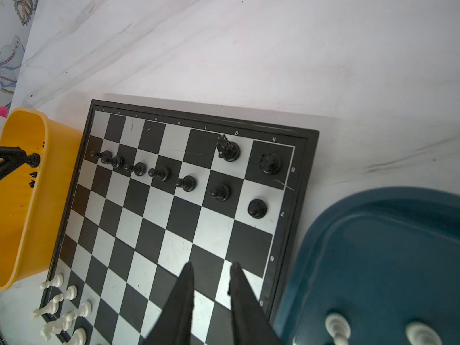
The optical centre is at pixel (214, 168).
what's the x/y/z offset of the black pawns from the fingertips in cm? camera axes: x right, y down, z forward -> (-2.1, -3.2, 9.8)
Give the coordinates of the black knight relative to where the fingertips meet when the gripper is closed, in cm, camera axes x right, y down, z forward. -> (1.7, -6.2, 7.5)
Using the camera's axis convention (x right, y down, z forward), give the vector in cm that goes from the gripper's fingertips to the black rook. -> (5.0, -5.1, 6.5)
